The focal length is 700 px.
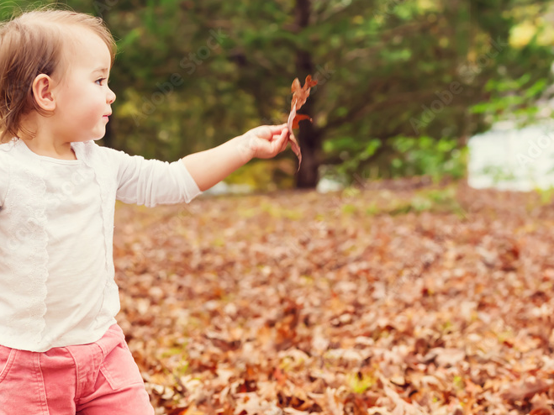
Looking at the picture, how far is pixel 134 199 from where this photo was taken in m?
2.17

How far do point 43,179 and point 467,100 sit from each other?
13608 mm

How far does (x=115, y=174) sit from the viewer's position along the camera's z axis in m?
2.07

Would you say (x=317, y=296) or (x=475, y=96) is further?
(x=475, y=96)

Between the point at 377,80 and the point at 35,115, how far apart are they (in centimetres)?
1332

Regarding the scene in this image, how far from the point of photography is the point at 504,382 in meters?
3.46

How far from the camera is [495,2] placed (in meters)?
14.2

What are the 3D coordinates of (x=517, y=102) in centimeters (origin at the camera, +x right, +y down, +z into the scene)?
(342, -151, 1030)

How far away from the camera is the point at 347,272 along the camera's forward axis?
6.27m

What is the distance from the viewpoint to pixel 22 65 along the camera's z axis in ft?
6.14

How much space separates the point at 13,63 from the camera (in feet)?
6.17

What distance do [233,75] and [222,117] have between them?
102cm

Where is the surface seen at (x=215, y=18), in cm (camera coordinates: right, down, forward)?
(-121, -371, 1378)

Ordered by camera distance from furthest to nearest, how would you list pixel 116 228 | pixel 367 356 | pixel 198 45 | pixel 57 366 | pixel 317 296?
pixel 198 45 > pixel 116 228 > pixel 317 296 > pixel 367 356 > pixel 57 366

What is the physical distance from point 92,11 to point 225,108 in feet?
11.7

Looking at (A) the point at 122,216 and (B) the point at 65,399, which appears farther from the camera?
(A) the point at 122,216

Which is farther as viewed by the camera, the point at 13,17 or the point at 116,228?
the point at 116,228

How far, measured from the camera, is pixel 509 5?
14.3 m

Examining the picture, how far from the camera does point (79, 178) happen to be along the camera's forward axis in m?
1.92

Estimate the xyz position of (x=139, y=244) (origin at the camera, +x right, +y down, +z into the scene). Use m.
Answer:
(-1.60, 0.42, 8.04)

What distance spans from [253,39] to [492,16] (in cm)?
481

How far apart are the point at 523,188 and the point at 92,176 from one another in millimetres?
11872

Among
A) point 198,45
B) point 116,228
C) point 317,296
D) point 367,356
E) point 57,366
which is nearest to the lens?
point 57,366
